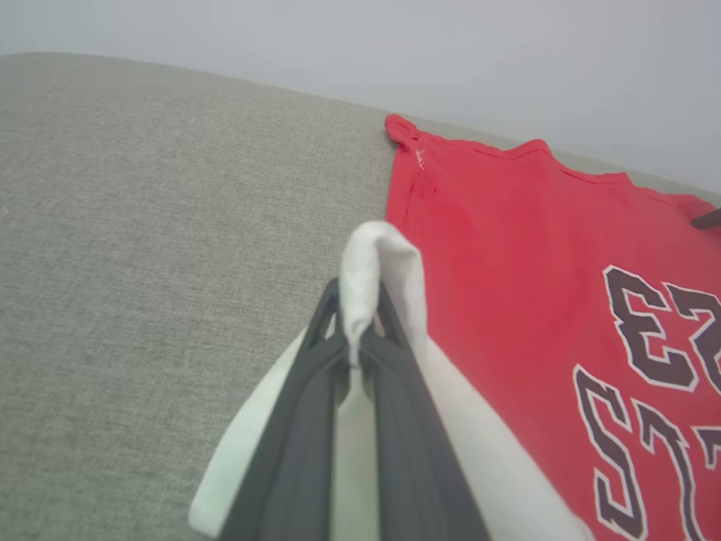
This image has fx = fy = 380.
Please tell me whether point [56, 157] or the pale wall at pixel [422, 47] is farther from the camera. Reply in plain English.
Seen from the camera, of point [56, 157] and the pale wall at pixel [422, 47] the further one is the pale wall at pixel [422, 47].
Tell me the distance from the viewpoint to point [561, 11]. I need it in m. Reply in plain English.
Point [561, 11] sits 0.457 m from the camera.
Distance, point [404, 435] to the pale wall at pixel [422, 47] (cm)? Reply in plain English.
The 3D distance between point [404, 435] and the pale wall at pixel [422, 47] comes to 55.3 cm.
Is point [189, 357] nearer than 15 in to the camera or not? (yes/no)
yes
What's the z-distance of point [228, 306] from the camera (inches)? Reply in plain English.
From the viewpoint of this photo, point [228, 306] is 7.1 in away.
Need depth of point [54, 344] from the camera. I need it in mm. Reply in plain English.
From where the picture was taken, point [54, 344] is about 155 mm away.
